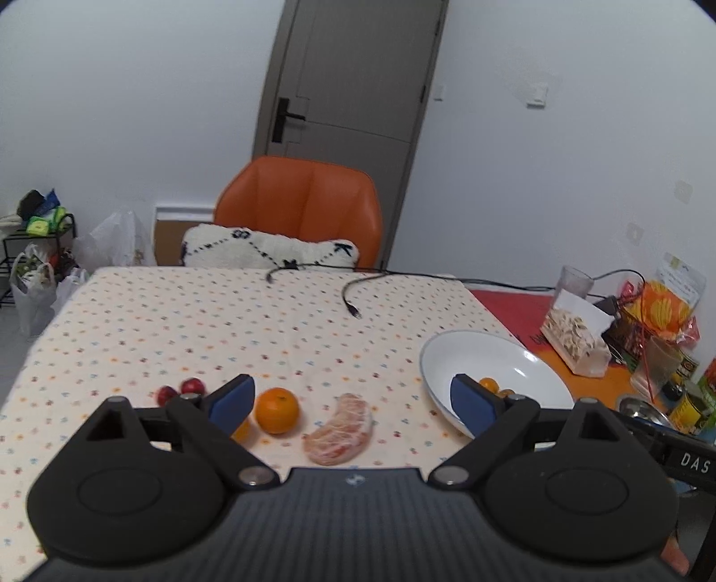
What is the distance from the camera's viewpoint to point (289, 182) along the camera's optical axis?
2.977 feet

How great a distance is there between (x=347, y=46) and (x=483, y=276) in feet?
4.34

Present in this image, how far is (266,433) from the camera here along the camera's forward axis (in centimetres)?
27.3

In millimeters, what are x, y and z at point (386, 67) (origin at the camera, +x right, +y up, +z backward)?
(168, 1239, -1459)

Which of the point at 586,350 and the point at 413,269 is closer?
the point at 586,350

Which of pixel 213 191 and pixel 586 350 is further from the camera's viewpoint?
pixel 213 191

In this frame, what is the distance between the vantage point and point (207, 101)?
4.254 feet

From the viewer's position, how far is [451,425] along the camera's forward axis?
0.33m

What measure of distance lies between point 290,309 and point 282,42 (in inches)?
59.31

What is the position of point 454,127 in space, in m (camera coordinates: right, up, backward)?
(0.480, 0.829, -1.405)

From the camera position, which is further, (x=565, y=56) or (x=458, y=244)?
(x=458, y=244)

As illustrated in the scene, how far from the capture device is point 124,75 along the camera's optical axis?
3.456 feet

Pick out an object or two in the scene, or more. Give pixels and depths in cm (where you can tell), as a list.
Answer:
- white plate [528, 363]: 40.5 cm
- small orange fruit [243, 431]
- peeled pomelo segment [341, 430]: 27.7 cm
- orange chair [300, 206]: 93.2 cm

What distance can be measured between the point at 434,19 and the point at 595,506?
2.14 meters

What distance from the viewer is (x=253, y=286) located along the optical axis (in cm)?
50.5

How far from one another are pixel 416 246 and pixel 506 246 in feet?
2.13

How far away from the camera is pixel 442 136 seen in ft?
4.95

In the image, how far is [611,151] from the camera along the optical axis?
69.1 centimetres
